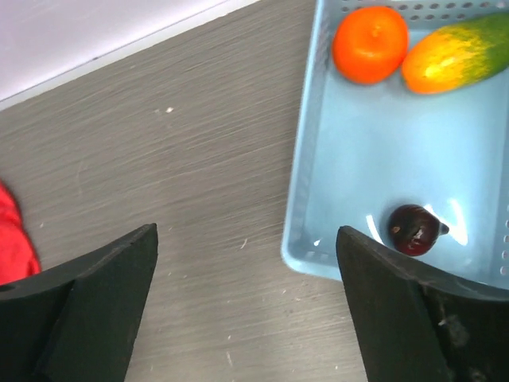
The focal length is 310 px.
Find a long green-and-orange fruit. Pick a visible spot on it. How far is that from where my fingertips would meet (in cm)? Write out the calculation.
Where the fingertips would meet: at (245, 232), depth: about 14.9 cm
Long green-and-orange fruit: at (465, 52), depth: about 27.8 cm
Ahead = object depth - fingertip depth = 27.8 - 14.9 = 12.9 cm
Right of the fingertips: about 19.6 cm
Down from the fingertips: about -14.6 cm
Distance = sqrt(ahead^2 + right^2 + down^2) = sqrt(12.9^2 + 19.6^2 + (-14.6)^2) = 27.6 cm
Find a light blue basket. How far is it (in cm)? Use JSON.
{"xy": [378, 147], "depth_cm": 34.9}
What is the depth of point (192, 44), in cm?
43.1
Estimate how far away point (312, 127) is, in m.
0.333
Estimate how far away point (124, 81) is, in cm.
45.4
